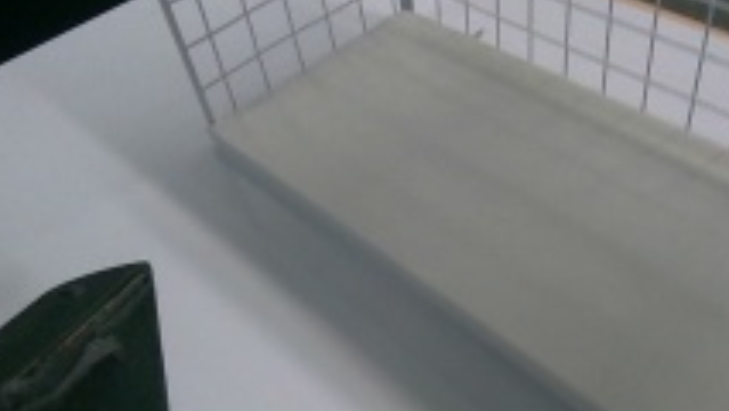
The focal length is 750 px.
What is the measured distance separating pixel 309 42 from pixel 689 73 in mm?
233

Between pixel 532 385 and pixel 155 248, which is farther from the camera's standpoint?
pixel 155 248

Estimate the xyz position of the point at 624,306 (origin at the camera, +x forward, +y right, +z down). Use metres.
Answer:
(0.292, 0.106, 0.041)

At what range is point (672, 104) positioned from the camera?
0.40 metres

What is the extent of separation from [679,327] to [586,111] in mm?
140

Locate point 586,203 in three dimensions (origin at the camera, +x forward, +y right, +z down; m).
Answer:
(0.335, 0.102, -0.001)

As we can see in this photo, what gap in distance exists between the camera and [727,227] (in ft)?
1.02

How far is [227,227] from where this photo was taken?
38.6cm

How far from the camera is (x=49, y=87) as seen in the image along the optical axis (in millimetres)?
506

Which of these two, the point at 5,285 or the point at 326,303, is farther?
the point at 5,285

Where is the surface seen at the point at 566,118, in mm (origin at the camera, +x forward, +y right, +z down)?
(380, 105, -45)

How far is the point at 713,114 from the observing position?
0.39m

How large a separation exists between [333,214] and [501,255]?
8.4 centimetres

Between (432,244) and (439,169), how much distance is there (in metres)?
0.05

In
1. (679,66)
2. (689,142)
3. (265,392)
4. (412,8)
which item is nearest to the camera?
(265,392)

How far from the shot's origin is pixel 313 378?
0.31 m

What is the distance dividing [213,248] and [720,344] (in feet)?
0.78

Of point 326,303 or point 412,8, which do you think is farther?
point 412,8

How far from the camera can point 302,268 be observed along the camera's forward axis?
0.36 meters

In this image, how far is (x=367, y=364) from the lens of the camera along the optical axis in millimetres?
312

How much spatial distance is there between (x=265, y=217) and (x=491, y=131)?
0.12 meters

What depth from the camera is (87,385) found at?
75 millimetres

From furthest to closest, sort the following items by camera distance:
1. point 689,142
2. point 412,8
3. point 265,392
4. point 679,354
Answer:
point 412,8, point 689,142, point 265,392, point 679,354
